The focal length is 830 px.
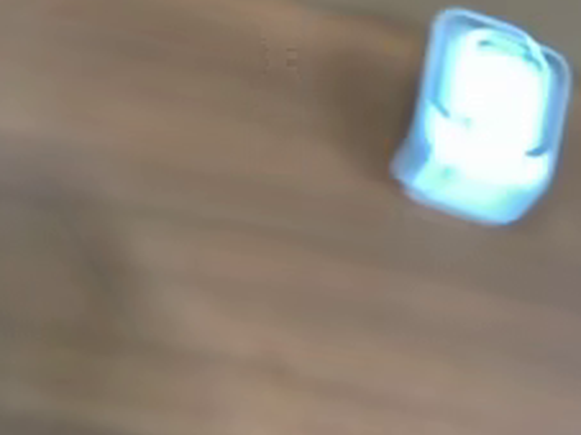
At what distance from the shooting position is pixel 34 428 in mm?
483

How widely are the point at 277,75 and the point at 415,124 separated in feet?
0.390

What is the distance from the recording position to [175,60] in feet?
2.107

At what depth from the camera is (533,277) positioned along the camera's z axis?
64.9 centimetres

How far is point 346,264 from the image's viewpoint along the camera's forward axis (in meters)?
0.602

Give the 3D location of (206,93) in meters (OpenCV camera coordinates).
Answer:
(-0.066, -0.096, 0.636)

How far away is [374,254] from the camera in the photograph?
61.5cm

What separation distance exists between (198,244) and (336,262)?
0.330ft

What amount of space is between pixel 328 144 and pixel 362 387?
0.623 ft

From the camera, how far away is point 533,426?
58.8 cm

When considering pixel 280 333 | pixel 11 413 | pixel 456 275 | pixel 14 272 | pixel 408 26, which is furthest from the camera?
pixel 408 26

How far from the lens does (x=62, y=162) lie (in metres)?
0.571

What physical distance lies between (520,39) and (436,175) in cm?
12.4

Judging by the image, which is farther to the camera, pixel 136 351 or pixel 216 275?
pixel 216 275

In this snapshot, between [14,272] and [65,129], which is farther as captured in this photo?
[65,129]

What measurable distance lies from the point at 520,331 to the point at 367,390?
13.3 centimetres

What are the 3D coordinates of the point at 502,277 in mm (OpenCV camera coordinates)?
(156, 44, 640)

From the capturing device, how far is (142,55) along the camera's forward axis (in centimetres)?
63.5

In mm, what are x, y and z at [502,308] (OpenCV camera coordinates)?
(153, 65, 626)

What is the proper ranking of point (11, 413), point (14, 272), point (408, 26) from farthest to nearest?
1. point (408, 26)
2. point (14, 272)
3. point (11, 413)

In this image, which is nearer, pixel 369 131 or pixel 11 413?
pixel 11 413

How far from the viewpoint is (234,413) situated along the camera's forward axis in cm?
52.6

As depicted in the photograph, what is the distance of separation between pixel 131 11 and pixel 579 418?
44.8 cm
